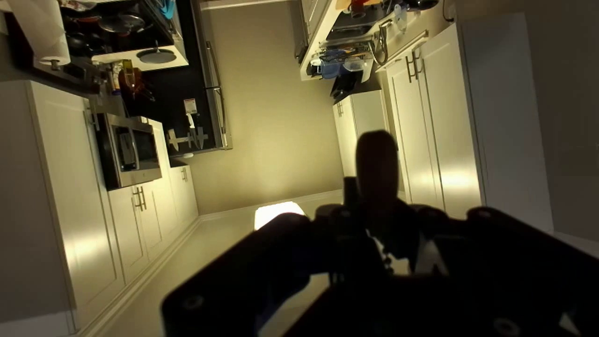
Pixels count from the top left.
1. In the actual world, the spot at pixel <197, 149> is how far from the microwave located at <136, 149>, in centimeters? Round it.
98 cm
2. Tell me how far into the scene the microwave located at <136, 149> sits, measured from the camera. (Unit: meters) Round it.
2.14 m
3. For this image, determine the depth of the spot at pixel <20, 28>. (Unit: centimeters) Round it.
158 cm
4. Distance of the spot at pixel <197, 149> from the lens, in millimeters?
3110 mm
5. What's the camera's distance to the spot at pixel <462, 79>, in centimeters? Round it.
170 cm
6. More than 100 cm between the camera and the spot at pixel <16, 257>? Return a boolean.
true
